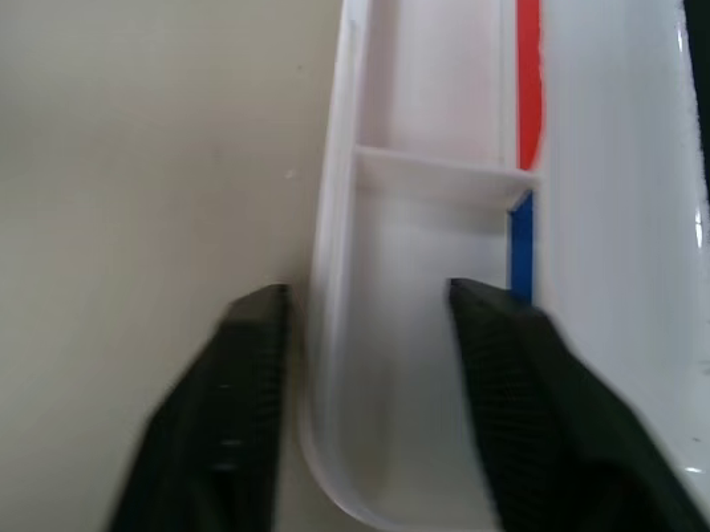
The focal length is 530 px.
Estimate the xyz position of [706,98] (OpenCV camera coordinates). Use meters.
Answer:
(0.078, -0.037, 0.119)

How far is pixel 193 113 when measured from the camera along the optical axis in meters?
0.110

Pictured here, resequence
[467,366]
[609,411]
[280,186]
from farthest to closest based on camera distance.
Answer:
[280,186], [467,366], [609,411]

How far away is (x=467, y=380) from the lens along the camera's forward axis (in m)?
0.088

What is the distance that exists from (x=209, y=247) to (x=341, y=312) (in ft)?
0.099

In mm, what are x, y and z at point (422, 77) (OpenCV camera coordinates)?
(15, -43, 119)

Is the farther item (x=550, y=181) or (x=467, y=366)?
(x=550, y=181)

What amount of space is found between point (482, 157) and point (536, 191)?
0.55 inches

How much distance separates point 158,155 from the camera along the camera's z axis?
0.350 feet

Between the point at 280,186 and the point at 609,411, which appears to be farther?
the point at 280,186

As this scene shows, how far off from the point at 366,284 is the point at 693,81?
3.54 inches

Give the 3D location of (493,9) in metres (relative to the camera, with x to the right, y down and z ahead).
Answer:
(0.033, -0.061, 0.125)

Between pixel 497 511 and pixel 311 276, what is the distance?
51 mm

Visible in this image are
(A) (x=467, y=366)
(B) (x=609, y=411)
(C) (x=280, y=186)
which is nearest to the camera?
(B) (x=609, y=411)

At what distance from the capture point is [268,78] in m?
0.113

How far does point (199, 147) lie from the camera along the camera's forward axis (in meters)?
0.108

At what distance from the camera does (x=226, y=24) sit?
0.115 m

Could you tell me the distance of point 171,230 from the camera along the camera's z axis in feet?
0.340

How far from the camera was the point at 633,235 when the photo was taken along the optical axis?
11.5 cm

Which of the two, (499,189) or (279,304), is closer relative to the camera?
(279,304)

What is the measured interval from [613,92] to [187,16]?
0.098 metres

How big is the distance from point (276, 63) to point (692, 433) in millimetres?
112

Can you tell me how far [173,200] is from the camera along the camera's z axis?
0.105 meters
